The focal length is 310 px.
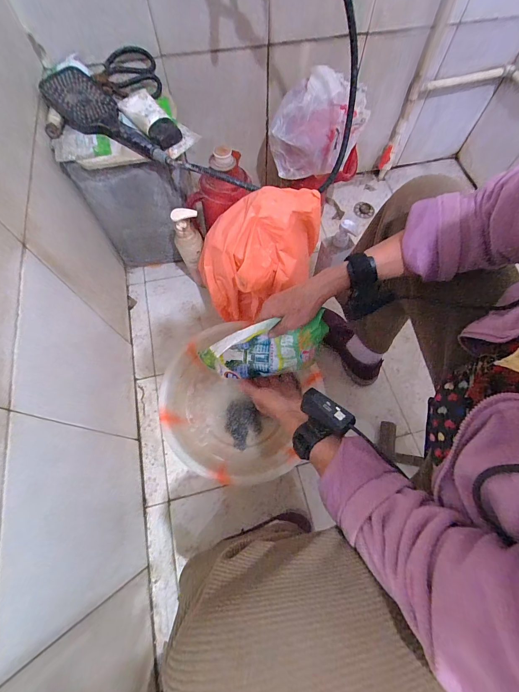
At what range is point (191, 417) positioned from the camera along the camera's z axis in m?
0.718

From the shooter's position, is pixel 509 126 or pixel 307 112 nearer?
pixel 307 112

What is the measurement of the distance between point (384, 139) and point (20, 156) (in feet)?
3.208

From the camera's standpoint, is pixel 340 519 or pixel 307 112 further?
pixel 307 112

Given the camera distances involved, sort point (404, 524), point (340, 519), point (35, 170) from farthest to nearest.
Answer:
1. point (35, 170)
2. point (340, 519)
3. point (404, 524)

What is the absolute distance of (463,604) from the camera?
205 mm

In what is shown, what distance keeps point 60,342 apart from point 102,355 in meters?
0.144

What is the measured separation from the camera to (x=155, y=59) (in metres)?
0.636

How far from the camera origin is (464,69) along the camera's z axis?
77.8 cm

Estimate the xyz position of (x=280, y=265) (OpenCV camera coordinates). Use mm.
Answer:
(41, -158, 585)

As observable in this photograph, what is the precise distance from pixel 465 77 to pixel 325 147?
493 mm

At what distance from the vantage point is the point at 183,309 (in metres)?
0.845

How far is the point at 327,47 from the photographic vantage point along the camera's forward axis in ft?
2.278

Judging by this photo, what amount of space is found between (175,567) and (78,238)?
69.0 cm

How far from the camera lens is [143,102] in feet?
2.006

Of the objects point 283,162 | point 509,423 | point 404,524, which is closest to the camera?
point 509,423

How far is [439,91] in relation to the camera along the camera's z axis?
795 millimetres

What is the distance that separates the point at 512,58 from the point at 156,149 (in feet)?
3.222

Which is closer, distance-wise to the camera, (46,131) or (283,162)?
(46,131)

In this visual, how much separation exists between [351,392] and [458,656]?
576mm

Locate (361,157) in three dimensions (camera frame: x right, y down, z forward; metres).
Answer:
(0.342, -0.637, 0.988)

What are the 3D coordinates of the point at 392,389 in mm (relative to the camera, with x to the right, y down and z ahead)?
(341, 109, 776)

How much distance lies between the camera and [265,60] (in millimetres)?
694
